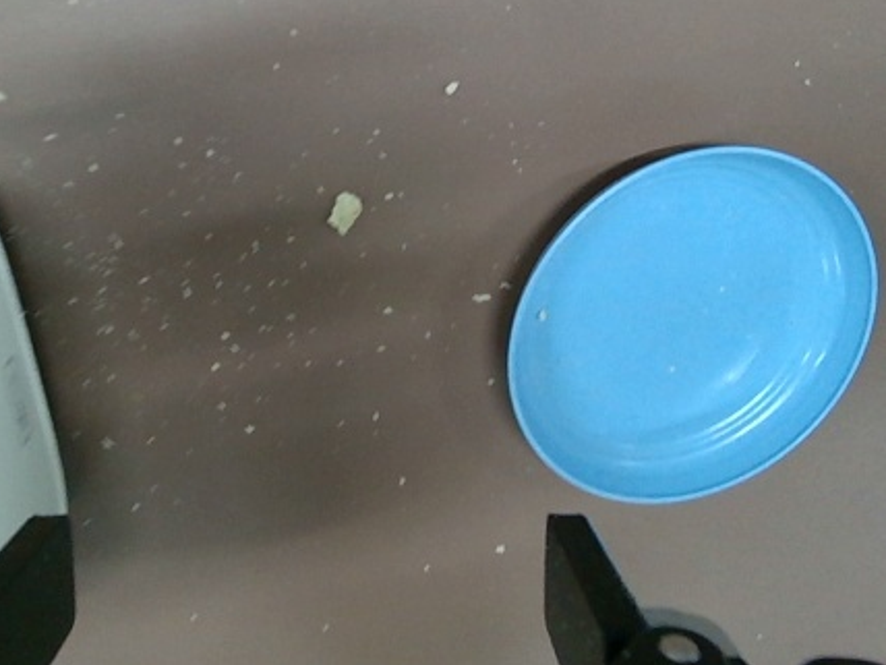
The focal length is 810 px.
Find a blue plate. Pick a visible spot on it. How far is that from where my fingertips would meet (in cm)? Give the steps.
Where the fingertips would meet: at (312, 532), depth ≈ 16.4 cm
Blue plate: at (694, 317), depth ≈ 42.2 cm
Forward = object depth - fingertip depth = 42.2 - 16.4 = 25.8 cm
Right of the fingertips ≈ 18.5 cm
Down from the fingertips ≈ -1.5 cm
Total distance = √(forward² + right² + down²) = √(25.8² + 18.5² + (-1.5)²) = 31.8 cm
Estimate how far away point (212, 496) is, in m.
0.42
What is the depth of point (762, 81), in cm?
38.9
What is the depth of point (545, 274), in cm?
39.7
